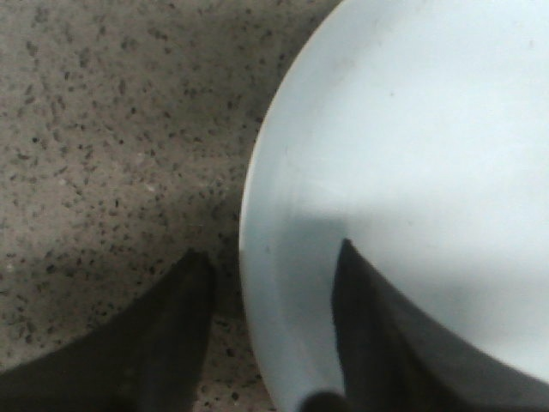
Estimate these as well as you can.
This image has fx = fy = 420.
Quick one: depth of the surface at (2, 300)?
1) 24cm 2) 13cm
Answer: 2)
what depth is the surface at (10, 278) at
1) 13cm 2) 27cm
Answer: 1)
Looking at this photo, is the surface at (135, 354) or the surface at (342, 221) farther from where the picture was taken?
1) the surface at (342, 221) 2) the surface at (135, 354)
Answer: 1)
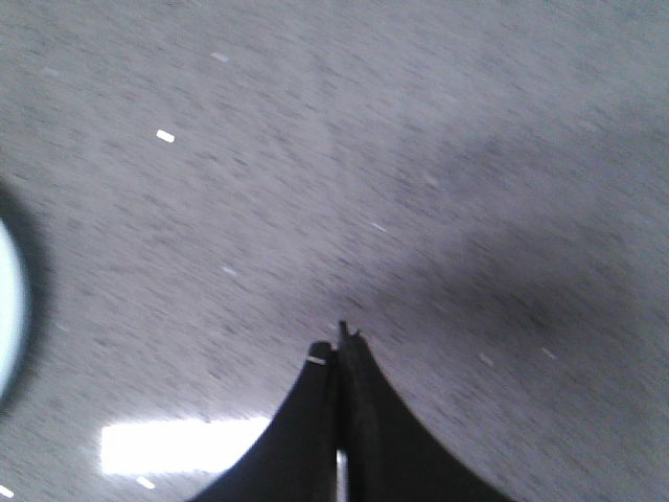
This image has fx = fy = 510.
Quick one: depth of the surface at (70, 476)?
1) 27cm 2) 8cm 3) 5cm 4) 15cm
Answer: 1)
what depth is the surface at (324, 247) at
1) 44cm 2) 28cm 3) 110cm 4) 70cm
Answer: 2)
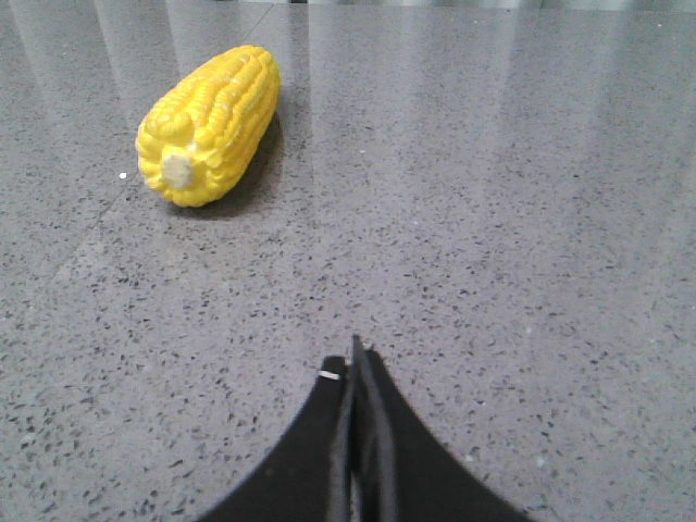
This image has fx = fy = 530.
Quick one: depth of the surface at (450, 82)?
1) 21cm 2) 5cm 3) 10cm 4) 42cm
Answer: 4)
what depth is the surface at (108, 469) at
1) 9cm 2) 27cm 3) 15cm 4) 5cm
Answer: 3)
